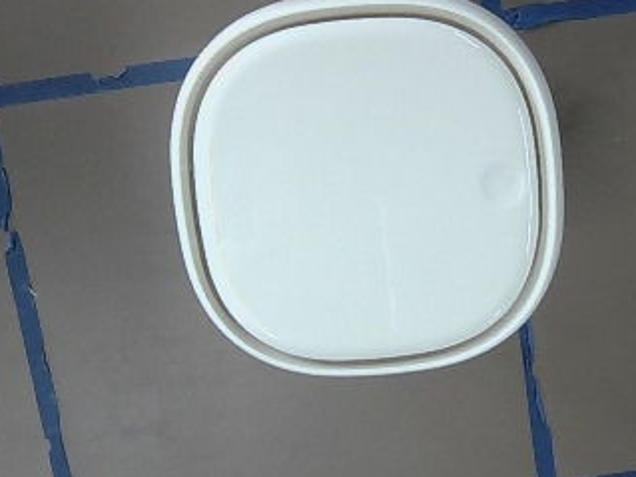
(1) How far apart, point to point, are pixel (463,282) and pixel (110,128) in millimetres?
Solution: 213 mm.
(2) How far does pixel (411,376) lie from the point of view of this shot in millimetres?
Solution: 461 mm.
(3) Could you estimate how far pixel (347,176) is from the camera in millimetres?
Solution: 304 mm.
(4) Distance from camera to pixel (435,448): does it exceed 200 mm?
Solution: Yes.
